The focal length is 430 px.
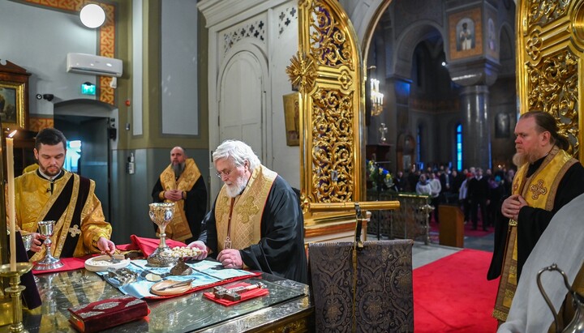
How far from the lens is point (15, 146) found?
6.29 meters

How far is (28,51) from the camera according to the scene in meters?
6.82

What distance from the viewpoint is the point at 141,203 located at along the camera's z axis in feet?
24.8

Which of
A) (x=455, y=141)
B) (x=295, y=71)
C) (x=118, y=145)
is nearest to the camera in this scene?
(x=295, y=71)

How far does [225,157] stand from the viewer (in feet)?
9.15

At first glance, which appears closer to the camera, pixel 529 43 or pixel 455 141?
pixel 529 43

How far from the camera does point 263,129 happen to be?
6188mm

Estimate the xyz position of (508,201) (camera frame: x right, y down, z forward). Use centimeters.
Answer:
(142, 23, 280)

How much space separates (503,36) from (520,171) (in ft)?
52.8

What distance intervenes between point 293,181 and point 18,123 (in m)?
4.39

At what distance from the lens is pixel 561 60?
9.31ft

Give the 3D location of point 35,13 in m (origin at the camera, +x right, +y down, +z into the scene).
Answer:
(-4.16, -2.49, 6.93)

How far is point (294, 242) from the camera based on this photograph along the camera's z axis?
2.65m

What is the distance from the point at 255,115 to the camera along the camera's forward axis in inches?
251

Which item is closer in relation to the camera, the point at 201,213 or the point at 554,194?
the point at 554,194

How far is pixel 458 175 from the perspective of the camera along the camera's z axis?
12391mm

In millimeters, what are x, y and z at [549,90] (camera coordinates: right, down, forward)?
(1752, -519, 2906)

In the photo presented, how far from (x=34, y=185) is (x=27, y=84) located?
15.3ft

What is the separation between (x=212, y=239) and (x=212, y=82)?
503 centimetres

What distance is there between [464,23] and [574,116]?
1234 centimetres

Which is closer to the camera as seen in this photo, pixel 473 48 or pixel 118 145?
pixel 118 145

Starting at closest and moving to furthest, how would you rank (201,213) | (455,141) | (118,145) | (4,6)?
(201,213) < (4,6) < (118,145) < (455,141)

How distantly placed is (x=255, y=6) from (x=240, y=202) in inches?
168
